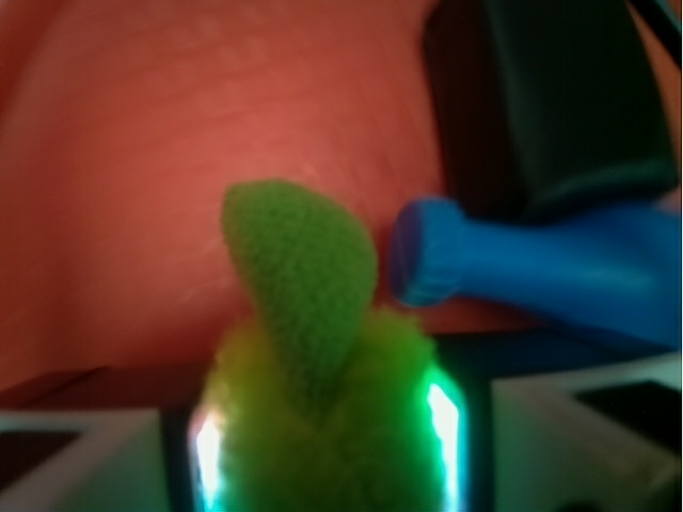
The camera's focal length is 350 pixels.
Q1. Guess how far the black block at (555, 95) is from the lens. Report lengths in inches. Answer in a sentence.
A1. From the lens, the black block at (555, 95) is about 2.4 inches away.

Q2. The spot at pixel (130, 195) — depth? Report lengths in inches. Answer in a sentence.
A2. The camera sees the spot at pixel (130, 195) at a depth of 3.0 inches.

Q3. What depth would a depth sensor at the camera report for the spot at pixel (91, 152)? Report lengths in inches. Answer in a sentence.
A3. The range from the camera to the spot at pixel (91, 152) is 2.9 inches.

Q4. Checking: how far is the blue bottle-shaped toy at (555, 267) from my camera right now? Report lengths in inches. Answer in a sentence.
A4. The camera sees the blue bottle-shaped toy at (555, 267) at a depth of 2.2 inches.

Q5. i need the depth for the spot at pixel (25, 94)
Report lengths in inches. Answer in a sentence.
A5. Relative to the camera, the spot at pixel (25, 94) sits at a depth of 2.9 inches.

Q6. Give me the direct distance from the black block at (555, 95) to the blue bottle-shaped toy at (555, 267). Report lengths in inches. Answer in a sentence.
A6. The Euclidean distance from the black block at (555, 95) to the blue bottle-shaped toy at (555, 267) measures 1.2 inches.

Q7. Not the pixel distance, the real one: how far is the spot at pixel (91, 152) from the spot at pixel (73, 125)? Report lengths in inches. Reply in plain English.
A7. Straight-line distance, the spot at pixel (91, 152) to the spot at pixel (73, 125): 0.3 inches.

